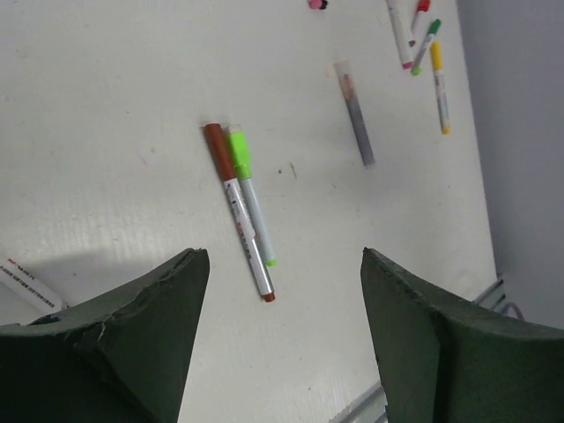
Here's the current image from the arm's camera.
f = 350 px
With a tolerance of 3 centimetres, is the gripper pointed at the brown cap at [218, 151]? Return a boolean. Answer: False
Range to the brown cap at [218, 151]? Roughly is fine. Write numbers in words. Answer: Twenty-five centimetres.
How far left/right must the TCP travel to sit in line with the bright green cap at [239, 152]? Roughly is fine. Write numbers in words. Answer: Left three centimetres.
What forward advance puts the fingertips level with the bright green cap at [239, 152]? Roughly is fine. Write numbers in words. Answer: Twelve centimetres.
